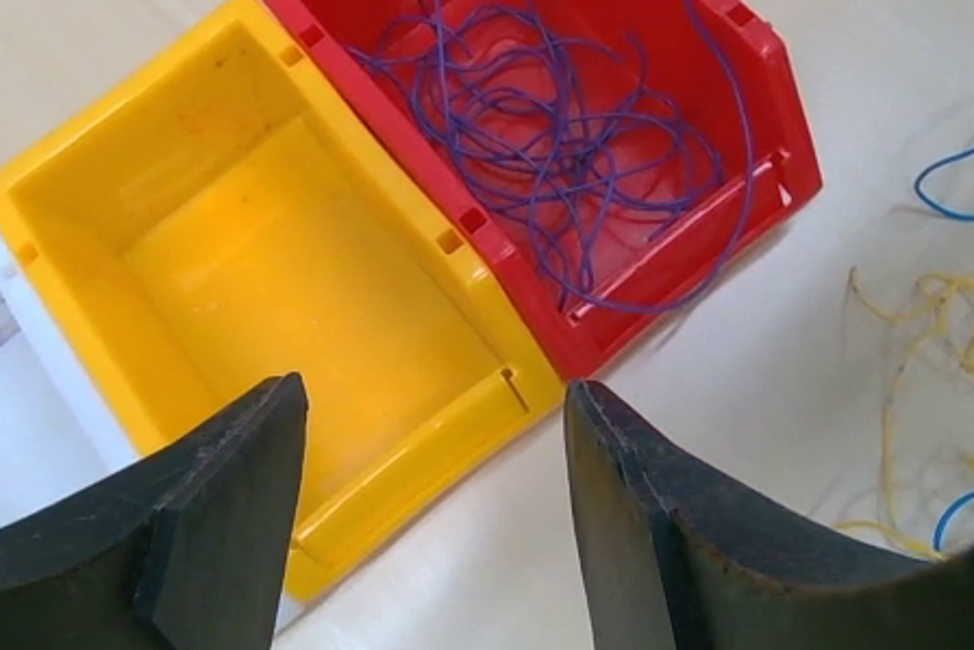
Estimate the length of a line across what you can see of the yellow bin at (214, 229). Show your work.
True size ≈ 18.1 cm
Opposite edges: (104, 98), (429, 503)
Size in the image = sqrt((429 - 104)^2 + (503 - 98)^2) = 519 px
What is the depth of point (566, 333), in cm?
28.6
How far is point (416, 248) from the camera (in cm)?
29.3
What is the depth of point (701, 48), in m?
0.298
